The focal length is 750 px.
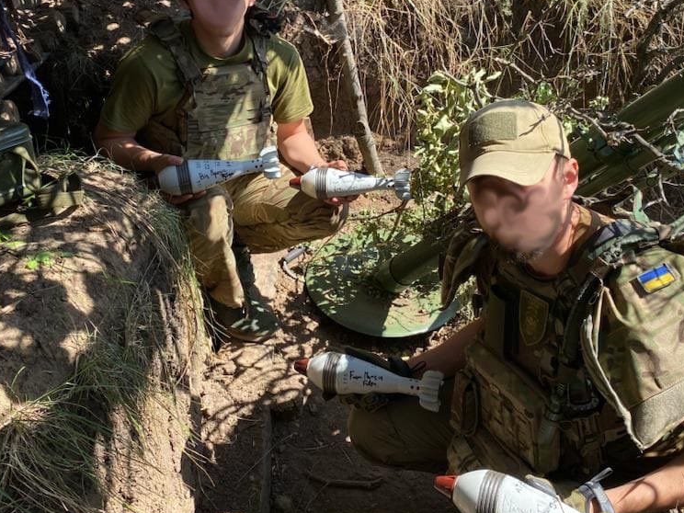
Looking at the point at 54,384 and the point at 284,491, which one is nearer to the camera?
the point at 54,384

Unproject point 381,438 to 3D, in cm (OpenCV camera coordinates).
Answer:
(16, 72, 297)

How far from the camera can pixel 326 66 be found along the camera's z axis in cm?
512

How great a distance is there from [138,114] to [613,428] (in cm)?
241

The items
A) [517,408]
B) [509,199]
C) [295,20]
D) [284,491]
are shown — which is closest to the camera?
[509,199]

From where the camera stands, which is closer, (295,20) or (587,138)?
(587,138)

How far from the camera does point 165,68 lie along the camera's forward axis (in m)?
3.41

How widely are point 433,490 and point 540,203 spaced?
1824mm

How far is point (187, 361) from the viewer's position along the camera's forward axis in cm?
315

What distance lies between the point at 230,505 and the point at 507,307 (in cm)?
141

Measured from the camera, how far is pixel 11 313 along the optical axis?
2.28 metres

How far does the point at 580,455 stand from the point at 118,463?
1.47 meters

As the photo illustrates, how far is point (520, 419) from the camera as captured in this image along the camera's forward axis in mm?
2481

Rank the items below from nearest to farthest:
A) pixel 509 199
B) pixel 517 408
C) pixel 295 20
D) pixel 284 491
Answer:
pixel 509 199 < pixel 517 408 < pixel 284 491 < pixel 295 20

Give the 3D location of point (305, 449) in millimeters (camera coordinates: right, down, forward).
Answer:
(-173, 917, 3571)

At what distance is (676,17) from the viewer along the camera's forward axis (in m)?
5.34

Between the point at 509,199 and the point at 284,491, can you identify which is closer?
the point at 509,199

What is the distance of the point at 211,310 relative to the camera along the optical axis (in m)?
3.70

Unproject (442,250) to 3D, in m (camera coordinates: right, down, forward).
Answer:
(0.49, -0.03, 3.68)

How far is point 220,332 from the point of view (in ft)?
12.8

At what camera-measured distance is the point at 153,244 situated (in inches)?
120

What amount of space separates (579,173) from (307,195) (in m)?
1.40

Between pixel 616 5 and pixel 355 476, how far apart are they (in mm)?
3895
